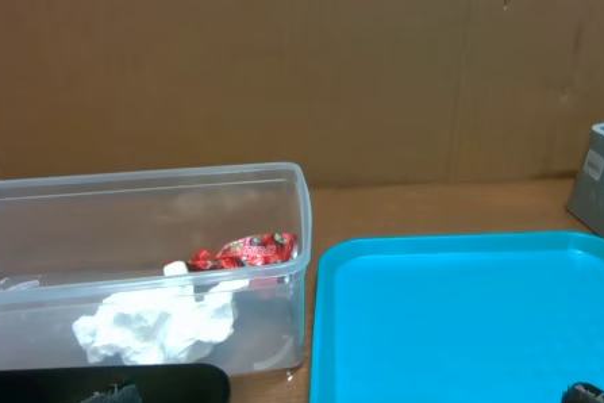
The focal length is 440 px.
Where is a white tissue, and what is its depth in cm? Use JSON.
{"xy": [154, 326], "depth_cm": 28.0}
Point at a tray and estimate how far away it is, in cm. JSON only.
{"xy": [469, 322], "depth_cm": 36.5}
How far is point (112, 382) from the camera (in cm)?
27.2
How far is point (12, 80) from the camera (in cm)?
54.2
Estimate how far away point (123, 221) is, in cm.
42.2
